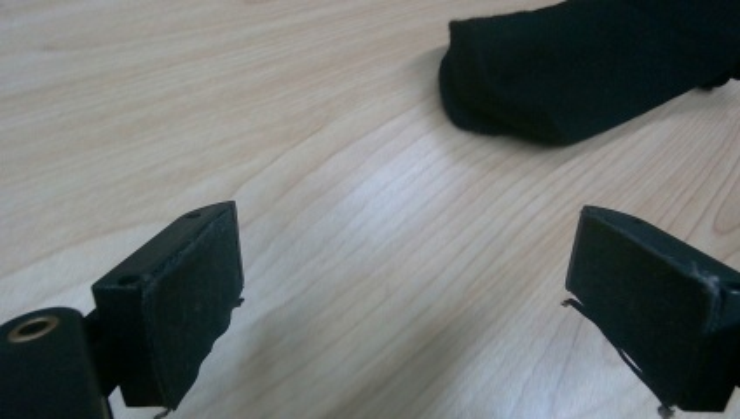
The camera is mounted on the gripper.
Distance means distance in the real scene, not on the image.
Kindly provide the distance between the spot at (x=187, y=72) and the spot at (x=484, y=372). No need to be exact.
~7 inches
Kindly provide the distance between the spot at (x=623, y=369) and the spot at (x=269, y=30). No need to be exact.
~8 inches
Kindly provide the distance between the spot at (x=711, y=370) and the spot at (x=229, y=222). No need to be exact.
~4 inches
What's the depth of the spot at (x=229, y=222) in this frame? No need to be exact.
~4 inches
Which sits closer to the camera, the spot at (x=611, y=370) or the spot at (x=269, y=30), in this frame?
the spot at (x=611, y=370)
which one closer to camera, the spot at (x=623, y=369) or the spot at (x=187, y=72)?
the spot at (x=623, y=369)
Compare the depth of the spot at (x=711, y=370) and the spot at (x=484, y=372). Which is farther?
the spot at (x=484, y=372)
